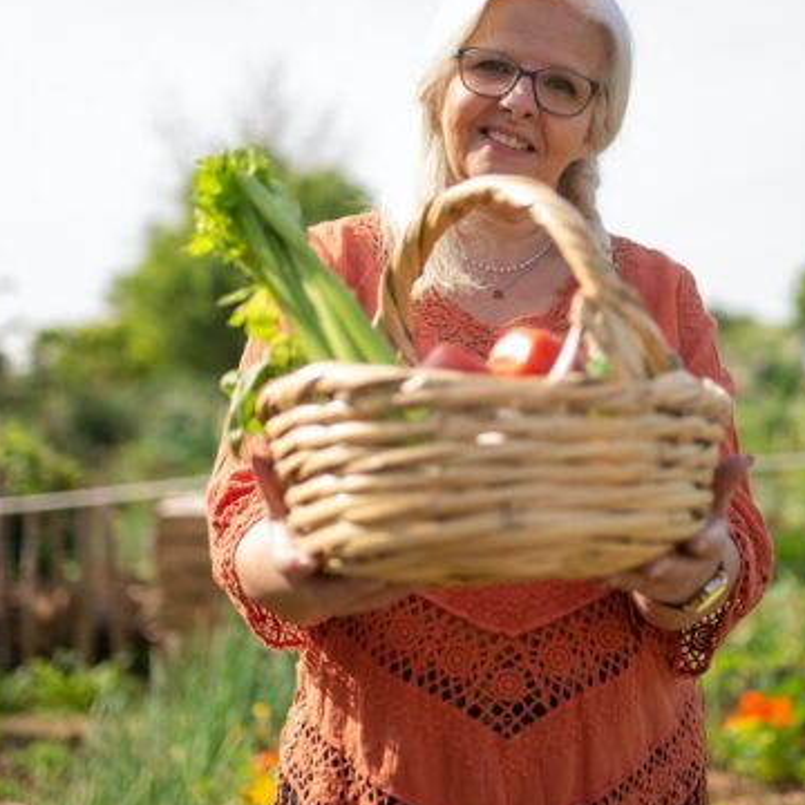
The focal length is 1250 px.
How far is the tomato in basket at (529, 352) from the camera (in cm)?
125.9
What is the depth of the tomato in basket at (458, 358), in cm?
121.7
